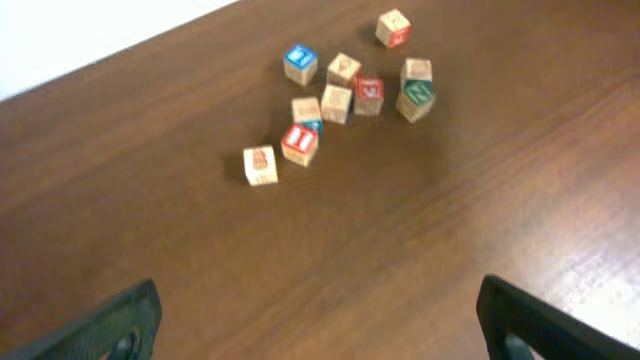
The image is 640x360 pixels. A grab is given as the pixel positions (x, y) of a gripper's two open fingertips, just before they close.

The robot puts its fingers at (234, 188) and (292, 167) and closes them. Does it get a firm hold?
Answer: Yes

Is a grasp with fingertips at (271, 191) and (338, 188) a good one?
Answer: No

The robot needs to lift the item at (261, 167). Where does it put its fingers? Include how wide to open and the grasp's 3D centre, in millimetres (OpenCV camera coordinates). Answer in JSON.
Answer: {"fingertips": [[238, 172], [285, 168]], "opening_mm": 52, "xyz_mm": [-64, -11, 360]}

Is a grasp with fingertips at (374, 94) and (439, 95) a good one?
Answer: No

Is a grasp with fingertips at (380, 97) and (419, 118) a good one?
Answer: No

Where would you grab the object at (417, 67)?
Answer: [[388, 90], [440, 102]]

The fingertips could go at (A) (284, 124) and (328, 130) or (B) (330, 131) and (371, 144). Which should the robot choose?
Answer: A

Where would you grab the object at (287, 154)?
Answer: [[283, 131], [328, 139]]

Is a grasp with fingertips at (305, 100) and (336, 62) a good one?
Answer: No

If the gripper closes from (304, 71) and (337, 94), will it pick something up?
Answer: No

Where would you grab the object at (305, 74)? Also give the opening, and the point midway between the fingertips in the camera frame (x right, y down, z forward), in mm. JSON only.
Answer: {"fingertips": [[277, 70], [325, 70]], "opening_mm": 61, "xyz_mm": [-25, -141, 415]}

